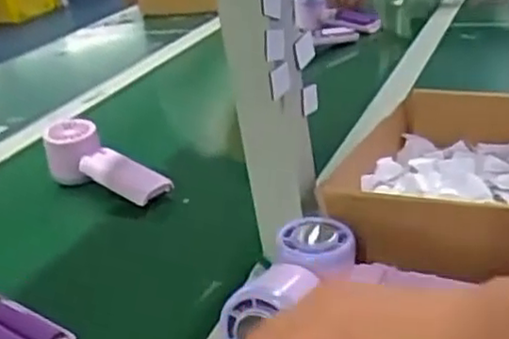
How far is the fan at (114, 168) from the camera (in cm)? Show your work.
Endpoints: (45, 129), (147, 205)
Real size ≈ 13.3 cm
Apparent size = √((147 - 45)² + (205 - 129)²) = 127 px
Focal length ≈ 680 px
Distance from the camera = focal length × real size / apparent size = 680 × 13.3 / 127 = 71.2 cm
